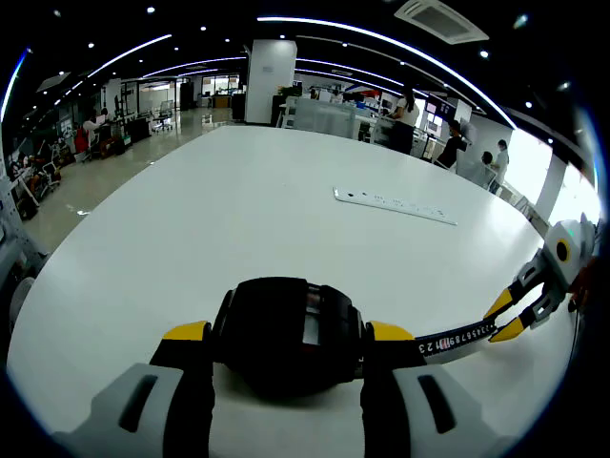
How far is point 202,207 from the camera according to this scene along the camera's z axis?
0.273 metres

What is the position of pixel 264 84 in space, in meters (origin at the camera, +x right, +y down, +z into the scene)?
(-0.812, -3.852, 4.083)

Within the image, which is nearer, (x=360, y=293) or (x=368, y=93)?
(x=360, y=293)

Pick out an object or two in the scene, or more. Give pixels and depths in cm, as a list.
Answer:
- black tape measure case (287, 329): 7.6 cm

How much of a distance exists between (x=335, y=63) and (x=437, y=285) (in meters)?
6.970

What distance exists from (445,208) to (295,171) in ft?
1.291

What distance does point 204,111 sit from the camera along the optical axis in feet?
15.505

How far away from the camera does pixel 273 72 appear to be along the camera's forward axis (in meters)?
3.888

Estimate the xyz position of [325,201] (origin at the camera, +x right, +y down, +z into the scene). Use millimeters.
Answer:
(49, -54, 329)

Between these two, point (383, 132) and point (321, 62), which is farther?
point (321, 62)

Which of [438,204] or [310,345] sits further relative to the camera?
[438,204]

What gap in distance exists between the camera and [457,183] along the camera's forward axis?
0.669 m

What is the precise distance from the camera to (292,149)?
55.1cm

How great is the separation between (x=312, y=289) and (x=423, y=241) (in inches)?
10.89

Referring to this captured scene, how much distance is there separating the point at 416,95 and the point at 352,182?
644.8 cm

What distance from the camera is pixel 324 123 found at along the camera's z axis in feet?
4.342

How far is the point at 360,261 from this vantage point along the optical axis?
9.04 inches

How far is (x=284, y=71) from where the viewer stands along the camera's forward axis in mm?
3878
